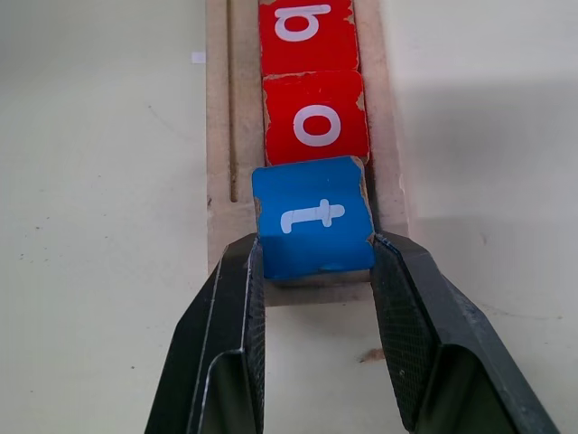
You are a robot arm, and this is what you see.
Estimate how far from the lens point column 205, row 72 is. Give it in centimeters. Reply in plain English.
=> It's about 12.9 cm away.
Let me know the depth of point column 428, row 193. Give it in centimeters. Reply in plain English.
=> The depth is 11.5 cm.
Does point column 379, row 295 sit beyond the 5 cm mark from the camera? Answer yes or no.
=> yes
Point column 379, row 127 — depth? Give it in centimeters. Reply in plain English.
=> I'd say 11.7 cm.
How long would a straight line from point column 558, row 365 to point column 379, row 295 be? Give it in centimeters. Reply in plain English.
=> Around 6.4 cm, point to point.
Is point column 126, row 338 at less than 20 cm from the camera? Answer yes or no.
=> yes
